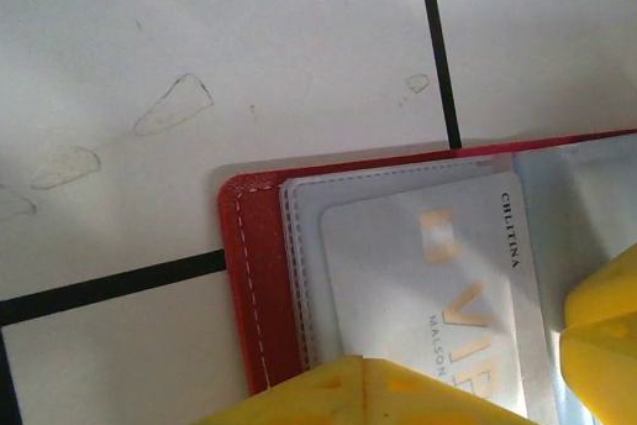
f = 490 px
Q1. I want a half-size crop that includes the pale card at column 440, row 290. Which half do I discard, left or right?
A1. left

Q2. To move the pale card at column 440, row 290 toward the frame edge it is already nearest, should the wrist yaw left or right?
A2. left

